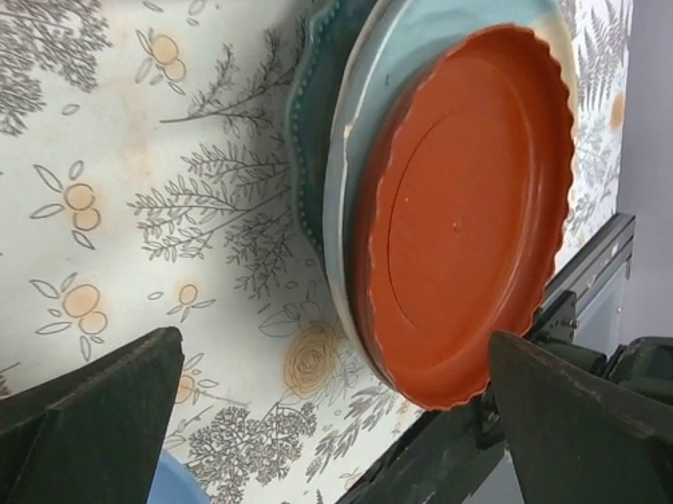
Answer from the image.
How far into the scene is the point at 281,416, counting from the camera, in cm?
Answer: ~27.0 centimetres
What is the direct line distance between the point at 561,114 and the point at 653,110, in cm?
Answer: ~41.3 centimetres
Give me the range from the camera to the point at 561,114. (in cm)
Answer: ~27.2 centimetres
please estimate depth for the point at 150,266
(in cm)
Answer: ~20.2 centimetres
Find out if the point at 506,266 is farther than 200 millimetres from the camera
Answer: Yes
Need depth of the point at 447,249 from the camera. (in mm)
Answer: ~251 millimetres
